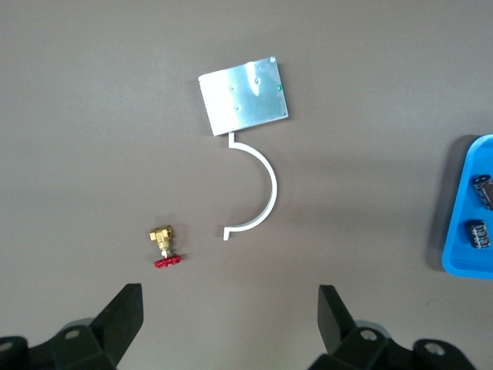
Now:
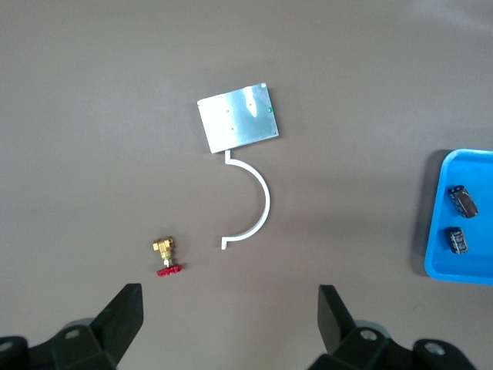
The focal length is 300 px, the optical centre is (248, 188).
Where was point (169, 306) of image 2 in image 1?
[168, 298]
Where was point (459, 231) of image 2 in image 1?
[482, 224]
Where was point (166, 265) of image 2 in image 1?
[164, 256]
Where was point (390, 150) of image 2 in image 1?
[410, 135]
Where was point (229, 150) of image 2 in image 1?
[233, 133]
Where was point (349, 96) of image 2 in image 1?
[367, 74]
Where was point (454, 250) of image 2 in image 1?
[475, 245]
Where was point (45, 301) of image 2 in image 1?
[36, 291]
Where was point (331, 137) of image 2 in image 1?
[346, 119]
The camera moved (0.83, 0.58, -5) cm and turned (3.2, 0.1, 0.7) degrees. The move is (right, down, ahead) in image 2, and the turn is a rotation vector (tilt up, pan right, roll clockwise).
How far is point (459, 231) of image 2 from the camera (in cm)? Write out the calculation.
In image 1: (482, 224)
Lens distortion: small
Corrected for the turn = (482, 224) rotated by (-3.2, -0.1, -0.7) degrees = (484, 238)
Parallax in x = 484 − 459 = 25 px
Pixels from centre = 484 − 248 = 236 px
Depth = (focal length × move right − pixels from centre × move ahead) ÷ parallax = (300 × 0.83 − 236 × (-5)) ÷ 25 = (249 − (-1180)) ÷ 25 = 1429 ÷ 25 = 57.2 cm
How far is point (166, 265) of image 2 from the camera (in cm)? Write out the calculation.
In image 1: (164, 256)
Lens distortion: small
Corrected for the turn = (164, 256) rotated by (-3.2, -0.1, -0.7) degrees = (163, 275)
Parallax in y = 275 − 265 = 10 px
Pixels from centre = 275 − 188 = 87 px
Depth = (focal length × move down − pixels from centre × move ahead) ÷ parallax = (300 × 0.58 − 87 × (-5)) ÷ 10 = (174 − (-435)) ÷ 10 = 609 ÷ 10 = 60.9 cm
